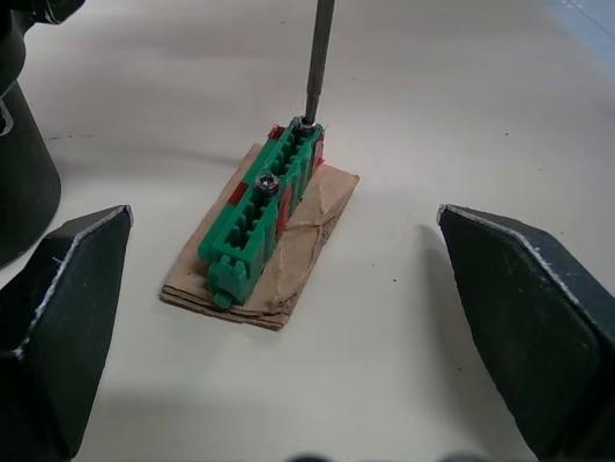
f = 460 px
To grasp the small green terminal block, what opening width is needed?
approx. 1.4cm

